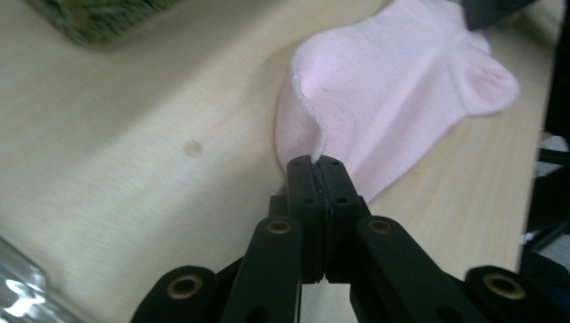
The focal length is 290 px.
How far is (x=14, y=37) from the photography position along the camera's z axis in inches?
3.67

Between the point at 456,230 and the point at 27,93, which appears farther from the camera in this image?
the point at 456,230

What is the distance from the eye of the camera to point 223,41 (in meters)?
0.12

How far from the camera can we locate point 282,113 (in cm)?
11.4

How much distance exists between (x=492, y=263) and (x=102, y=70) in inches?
7.35

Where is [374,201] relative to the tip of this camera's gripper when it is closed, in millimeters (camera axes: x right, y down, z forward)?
(27, 9, 6)

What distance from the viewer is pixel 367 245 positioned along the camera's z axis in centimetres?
6.0

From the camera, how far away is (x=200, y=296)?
5.1 cm

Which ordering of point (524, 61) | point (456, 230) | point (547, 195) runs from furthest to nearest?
1. point (547, 195)
2. point (524, 61)
3. point (456, 230)

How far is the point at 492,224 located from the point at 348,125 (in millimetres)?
99

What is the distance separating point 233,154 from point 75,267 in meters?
0.06

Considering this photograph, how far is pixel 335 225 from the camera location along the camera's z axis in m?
0.07

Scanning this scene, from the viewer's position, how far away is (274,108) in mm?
122

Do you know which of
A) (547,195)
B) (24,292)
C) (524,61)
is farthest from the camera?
(547,195)

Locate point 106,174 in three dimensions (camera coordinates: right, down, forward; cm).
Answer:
(-5.6, 0.4, 9.0)

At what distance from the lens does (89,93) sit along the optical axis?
96mm

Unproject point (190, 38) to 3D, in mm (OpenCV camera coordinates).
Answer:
(-39, -50, 118)

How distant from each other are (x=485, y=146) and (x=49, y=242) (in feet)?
0.68

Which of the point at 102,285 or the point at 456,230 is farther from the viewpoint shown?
the point at 456,230

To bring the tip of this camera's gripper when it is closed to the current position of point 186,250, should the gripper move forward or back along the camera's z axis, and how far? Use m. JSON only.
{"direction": "back", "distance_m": 0.022}

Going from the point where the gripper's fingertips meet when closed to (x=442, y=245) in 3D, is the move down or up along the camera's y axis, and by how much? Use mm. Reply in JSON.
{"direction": "down", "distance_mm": 31}

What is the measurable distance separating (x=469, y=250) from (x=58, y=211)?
164mm

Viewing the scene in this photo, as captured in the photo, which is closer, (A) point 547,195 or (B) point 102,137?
(B) point 102,137

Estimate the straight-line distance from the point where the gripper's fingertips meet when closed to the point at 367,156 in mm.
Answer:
27

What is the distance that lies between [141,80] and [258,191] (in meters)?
0.06

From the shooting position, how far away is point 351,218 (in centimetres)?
7.2

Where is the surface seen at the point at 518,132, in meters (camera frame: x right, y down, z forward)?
(0.150, -0.019, 0.187)
